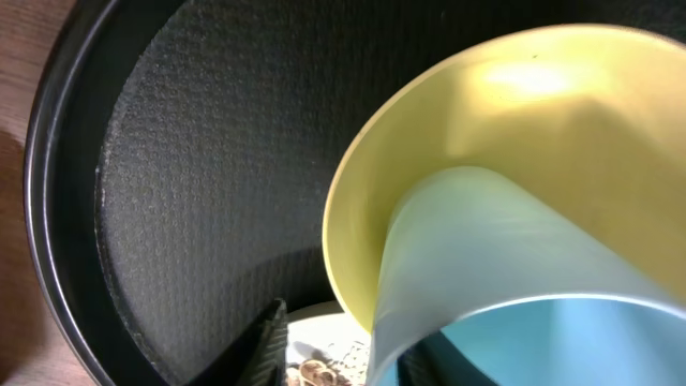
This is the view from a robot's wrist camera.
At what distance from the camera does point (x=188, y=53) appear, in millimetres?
approx. 133 millimetres

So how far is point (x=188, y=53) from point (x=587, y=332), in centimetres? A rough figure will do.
approx. 17 centimetres

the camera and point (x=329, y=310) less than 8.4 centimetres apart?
no

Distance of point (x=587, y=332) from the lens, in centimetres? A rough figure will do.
approx. 10 centimetres

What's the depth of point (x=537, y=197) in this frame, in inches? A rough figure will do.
approx. 5 inches

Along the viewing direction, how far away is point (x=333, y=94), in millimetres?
approx. 137 millimetres

